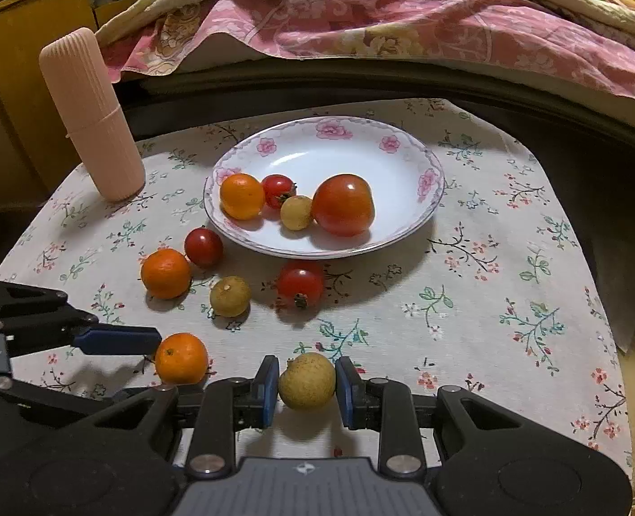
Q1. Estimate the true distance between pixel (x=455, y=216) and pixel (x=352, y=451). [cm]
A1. They're about 19.1 cm apart.

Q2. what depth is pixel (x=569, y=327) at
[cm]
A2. Its depth is about 17.3 cm.

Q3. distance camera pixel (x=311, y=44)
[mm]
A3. Its depth is about 275 mm.

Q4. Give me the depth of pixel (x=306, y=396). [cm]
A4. Looks like 13.0 cm.

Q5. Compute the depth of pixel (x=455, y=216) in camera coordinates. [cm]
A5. Close to 25.2 cm.

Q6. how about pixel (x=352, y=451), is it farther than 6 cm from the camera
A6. Yes.

